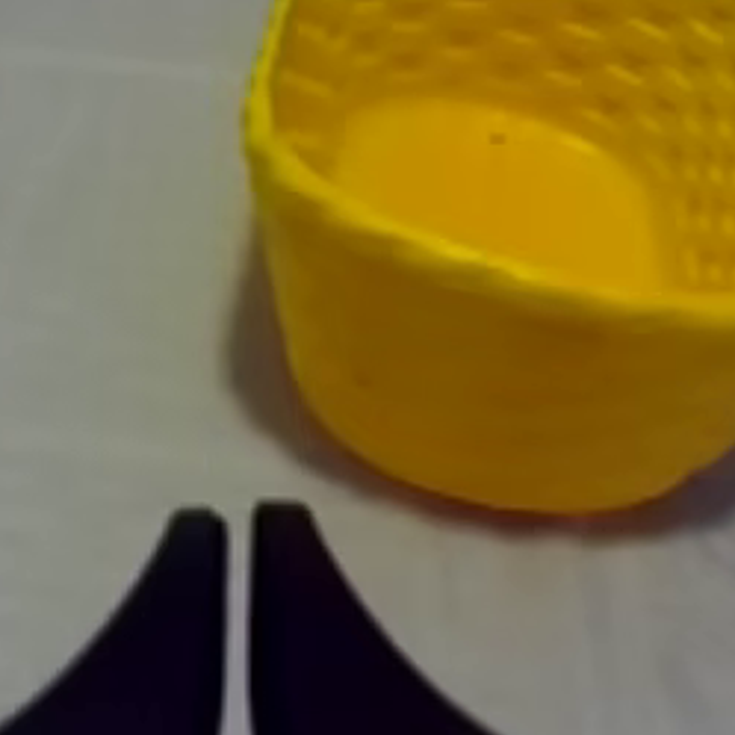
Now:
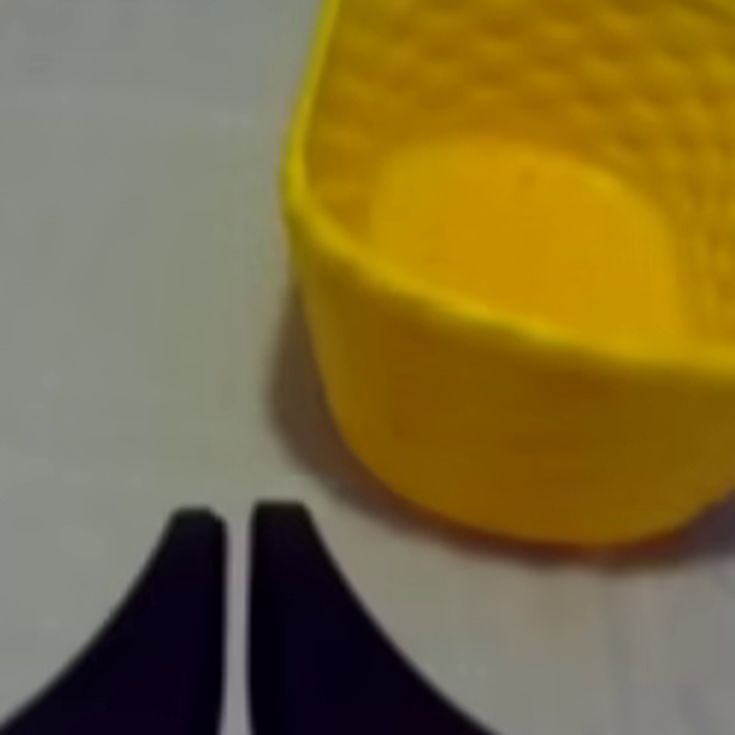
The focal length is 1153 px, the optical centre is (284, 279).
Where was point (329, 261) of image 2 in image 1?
[294, 199]
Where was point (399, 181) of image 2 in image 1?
[366, 141]
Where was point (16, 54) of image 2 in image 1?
out of view
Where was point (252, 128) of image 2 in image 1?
[213, 85]
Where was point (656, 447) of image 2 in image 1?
[643, 404]
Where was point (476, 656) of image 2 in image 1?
[448, 632]
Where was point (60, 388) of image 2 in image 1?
[6, 345]
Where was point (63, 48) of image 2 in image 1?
[19, 4]
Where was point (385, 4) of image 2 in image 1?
out of view
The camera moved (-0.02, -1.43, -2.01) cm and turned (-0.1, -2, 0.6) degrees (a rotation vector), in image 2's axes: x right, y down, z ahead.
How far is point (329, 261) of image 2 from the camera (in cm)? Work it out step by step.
In image 1: (294, 199)
Lens distortion: small
Corrected for the turn = (294, 199) rotated by (0.1, 2, -0.6) degrees = (333, 197)
Shift in y = 197 - 261 = -64 px
Pixels from centre = 197 - 279 = -82 px
Depth = (focal length * move down - pixels from centre * move ahead) / shift = (1153 * (-1.43) - (-82) * (-2.01)) / (-64) = (-1648.79 - 164.82) / (-64) = -1813.61 / (-64) = 28.3 cm
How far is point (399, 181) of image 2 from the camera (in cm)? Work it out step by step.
In image 1: (366, 141)
Lens distortion: small
Corrected for the turn = (366, 141) rotated by (0.1, 2, -0.6) degrees = (405, 137)
Shift in y = 137 - 181 = -44 px
Pixels from centre = 137 - 279 = -142 px
Depth = (focal length * move down - pixels from centre * move ahead) / shift = (1153 * (-1.43) - (-142) * (-2.01)) / (-44) = (-1648.79 - 285.42) / (-44) = -1934.21 / (-44) = 44.0 cm
